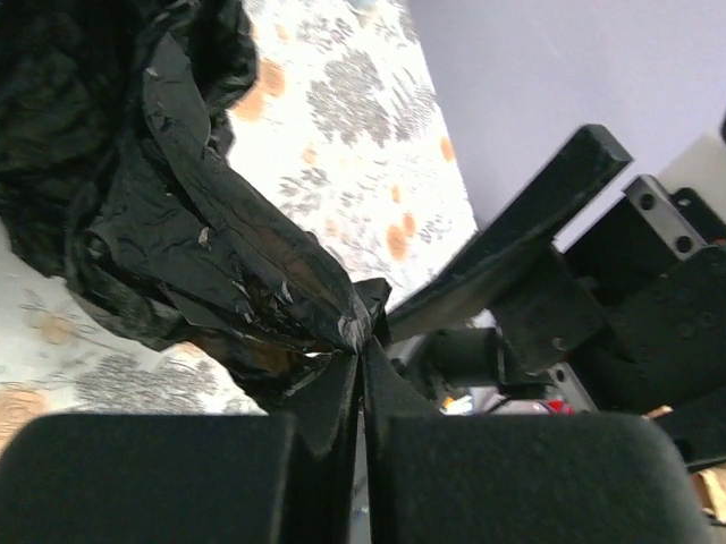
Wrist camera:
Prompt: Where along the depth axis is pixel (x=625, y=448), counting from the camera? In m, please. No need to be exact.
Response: 0.03m.

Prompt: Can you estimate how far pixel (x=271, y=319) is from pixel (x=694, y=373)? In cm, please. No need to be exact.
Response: ~14cm

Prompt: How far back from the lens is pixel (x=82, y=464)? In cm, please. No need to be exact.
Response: It's about 3cm away.

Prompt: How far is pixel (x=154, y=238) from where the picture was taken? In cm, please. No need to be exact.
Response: The depth is 17cm.

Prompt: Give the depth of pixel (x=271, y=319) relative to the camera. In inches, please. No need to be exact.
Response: 6in, roughly.

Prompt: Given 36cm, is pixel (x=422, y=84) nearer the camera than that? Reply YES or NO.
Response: NO

